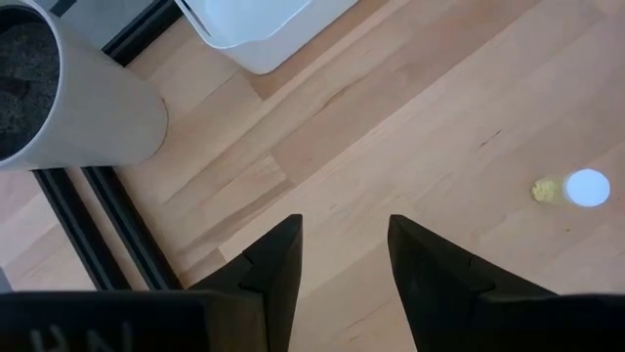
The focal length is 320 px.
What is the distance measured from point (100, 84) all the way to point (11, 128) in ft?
0.253

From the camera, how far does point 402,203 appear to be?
0.304 meters

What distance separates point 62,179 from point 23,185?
0.202 ft

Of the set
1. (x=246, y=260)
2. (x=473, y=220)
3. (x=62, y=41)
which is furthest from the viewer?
(x=473, y=220)

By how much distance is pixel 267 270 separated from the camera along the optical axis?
68 mm

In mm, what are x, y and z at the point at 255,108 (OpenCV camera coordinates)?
(-64, -76, 338)

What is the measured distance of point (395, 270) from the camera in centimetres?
9.6

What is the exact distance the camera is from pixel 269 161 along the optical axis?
33.1 centimetres

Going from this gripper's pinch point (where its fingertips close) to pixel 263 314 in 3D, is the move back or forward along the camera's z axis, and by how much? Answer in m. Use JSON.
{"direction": "back", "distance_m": 0.047}

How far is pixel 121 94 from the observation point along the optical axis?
0.926 ft

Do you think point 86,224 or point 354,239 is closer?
point 354,239

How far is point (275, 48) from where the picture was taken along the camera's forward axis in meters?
0.300

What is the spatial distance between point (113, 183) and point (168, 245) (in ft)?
0.316

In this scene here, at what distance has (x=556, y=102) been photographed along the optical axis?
28.3 cm

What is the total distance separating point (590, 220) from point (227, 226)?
0.340 m

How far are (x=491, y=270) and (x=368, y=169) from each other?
0.247 meters

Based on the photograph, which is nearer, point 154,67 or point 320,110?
point 320,110

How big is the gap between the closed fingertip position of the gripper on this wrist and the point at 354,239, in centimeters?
20.7

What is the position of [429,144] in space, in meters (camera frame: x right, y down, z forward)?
(0.109, -0.034, 0.302)

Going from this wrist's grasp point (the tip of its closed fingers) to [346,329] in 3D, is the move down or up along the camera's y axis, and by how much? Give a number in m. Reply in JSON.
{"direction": "down", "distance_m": 0.127}

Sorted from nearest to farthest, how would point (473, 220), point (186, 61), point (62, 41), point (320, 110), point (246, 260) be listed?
1. point (246, 260)
2. point (62, 41)
3. point (473, 220)
4. point (320, 110)
5. point (186, 61)

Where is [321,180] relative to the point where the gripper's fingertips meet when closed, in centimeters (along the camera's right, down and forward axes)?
(-0.4, -1.8, 21.0)

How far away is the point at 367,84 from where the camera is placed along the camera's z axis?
0.316 metres

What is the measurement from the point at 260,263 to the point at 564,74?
1.109ft

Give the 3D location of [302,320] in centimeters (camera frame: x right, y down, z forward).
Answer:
(-1.3, 14.1, 31.6)

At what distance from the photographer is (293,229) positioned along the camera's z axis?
0.094m

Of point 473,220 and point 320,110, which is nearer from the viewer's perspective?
point 473,220
